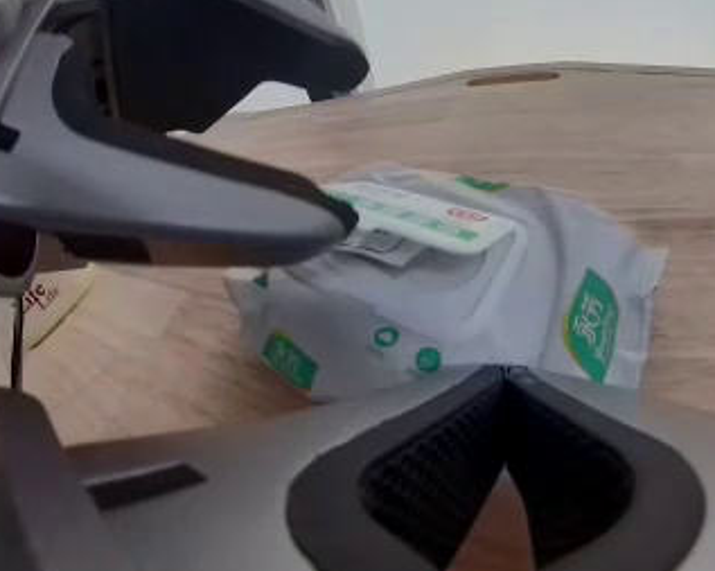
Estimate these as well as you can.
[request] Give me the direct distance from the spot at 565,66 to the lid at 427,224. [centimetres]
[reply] 38.2
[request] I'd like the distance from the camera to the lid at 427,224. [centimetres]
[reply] 14.0
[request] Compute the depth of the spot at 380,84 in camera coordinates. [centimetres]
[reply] 82.7
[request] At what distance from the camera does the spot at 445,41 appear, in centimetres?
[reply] 65.5
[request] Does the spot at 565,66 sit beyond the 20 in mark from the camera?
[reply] no
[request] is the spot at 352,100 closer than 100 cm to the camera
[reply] yes
